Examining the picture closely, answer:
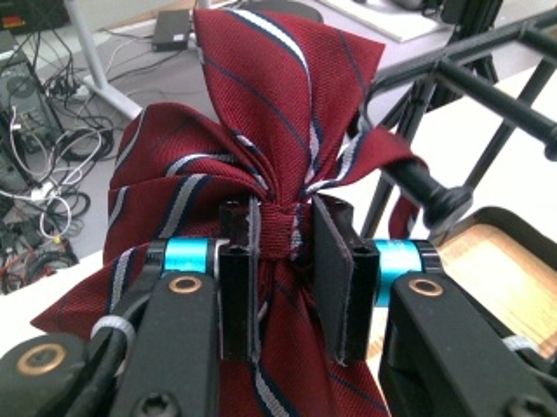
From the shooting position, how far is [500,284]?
28.4 centimetres

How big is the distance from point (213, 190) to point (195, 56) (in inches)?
77.10

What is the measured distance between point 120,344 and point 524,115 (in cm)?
12.3

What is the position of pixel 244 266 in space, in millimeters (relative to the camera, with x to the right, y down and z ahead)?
(-7, 11, 74)

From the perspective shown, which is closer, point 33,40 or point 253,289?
point 253,289

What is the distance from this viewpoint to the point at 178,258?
0.081m

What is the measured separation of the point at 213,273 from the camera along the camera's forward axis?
80 millimetres

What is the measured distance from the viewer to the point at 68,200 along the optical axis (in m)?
1.200

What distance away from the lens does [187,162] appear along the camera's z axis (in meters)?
0.096

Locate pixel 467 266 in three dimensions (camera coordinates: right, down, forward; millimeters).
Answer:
(140, 43, 292)

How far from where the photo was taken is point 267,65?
0.290 feet

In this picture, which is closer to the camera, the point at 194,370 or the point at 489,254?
the point at 194,370

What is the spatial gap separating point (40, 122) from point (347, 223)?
151.0cm

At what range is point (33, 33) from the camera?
2071 millimetres

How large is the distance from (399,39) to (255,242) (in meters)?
2.075

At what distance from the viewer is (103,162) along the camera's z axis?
1328 millimetres

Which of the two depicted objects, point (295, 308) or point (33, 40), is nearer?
point (295, 308)
